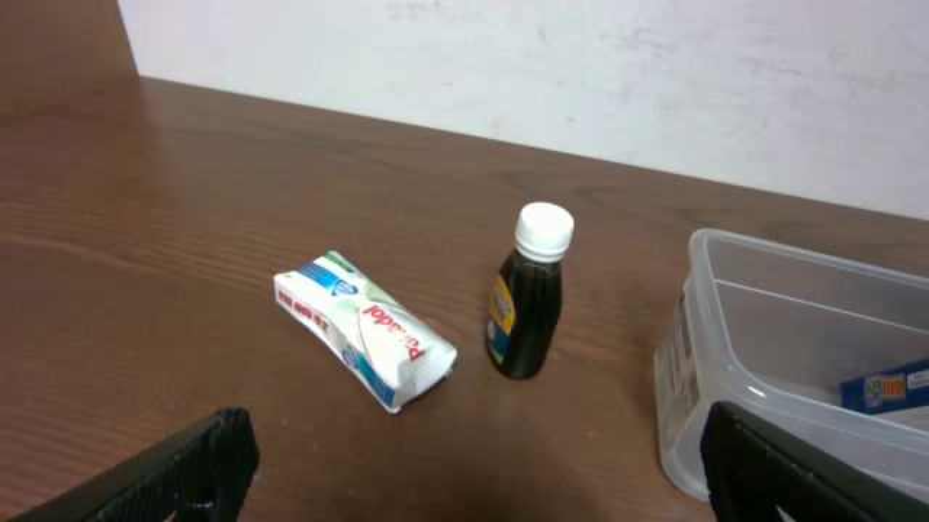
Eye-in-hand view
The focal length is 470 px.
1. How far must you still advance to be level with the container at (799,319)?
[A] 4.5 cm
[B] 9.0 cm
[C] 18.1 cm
C
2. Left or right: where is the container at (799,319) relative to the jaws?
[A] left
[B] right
B
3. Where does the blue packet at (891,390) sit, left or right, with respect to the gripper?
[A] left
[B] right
B
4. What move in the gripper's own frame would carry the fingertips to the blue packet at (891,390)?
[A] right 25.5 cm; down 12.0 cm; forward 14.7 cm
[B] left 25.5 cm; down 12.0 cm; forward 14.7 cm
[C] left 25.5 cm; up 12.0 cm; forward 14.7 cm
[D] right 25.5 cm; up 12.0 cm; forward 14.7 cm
A
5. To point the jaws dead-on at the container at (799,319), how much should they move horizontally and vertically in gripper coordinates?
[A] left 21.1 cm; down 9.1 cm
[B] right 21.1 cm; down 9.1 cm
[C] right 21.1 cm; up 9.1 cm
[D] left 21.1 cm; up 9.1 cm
B
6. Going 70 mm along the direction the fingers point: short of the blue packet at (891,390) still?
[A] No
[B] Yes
B
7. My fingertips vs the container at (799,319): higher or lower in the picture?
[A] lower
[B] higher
A
